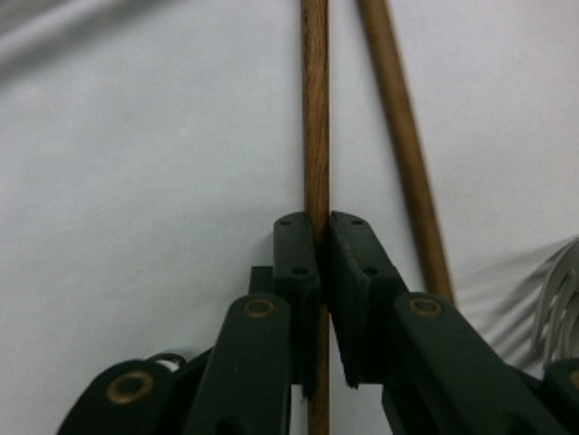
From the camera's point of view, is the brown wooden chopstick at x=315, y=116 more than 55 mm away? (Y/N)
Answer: Y.
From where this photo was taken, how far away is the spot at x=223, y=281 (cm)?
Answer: 10.6 cm.
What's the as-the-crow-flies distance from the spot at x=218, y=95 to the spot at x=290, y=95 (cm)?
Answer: 2.0 cm.
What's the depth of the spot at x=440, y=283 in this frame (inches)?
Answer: 4.5 in.
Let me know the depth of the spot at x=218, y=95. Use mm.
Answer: 104 mm.
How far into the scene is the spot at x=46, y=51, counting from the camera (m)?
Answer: 0.099 m.
